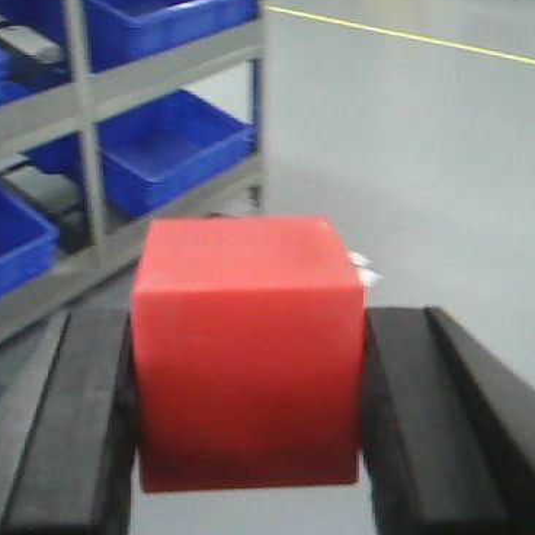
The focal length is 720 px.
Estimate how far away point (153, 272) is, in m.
0.10
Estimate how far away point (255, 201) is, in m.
2.15
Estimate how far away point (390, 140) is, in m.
2.55
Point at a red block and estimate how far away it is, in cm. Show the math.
Position in the image: (250, 303)
Endpoints: (245, 219), (252, 486)
Size in the image = sqrt((252 - 245)^2 + (486 - 219)^2) = 267 px
True size ≈ 4.1 cm
Depth = focal length * true size / size in the image = 720 * 4.1 / 267 = 11.1 cm
